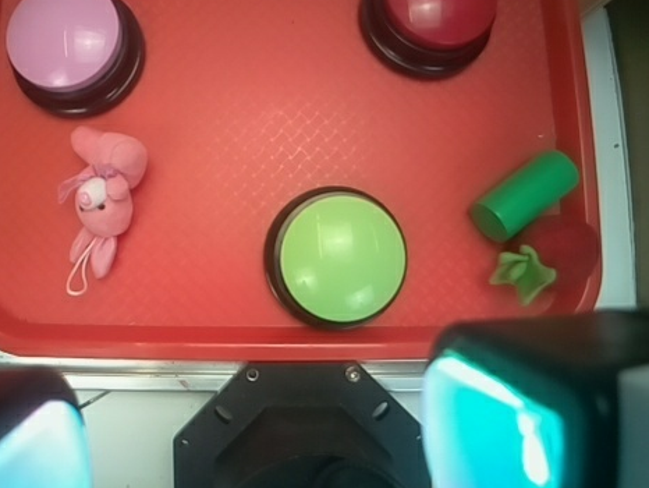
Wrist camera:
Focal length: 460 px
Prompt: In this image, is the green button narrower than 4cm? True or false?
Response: False

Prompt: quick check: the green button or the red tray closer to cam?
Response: The green button

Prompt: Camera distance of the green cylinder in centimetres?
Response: Approx. 27.0cm

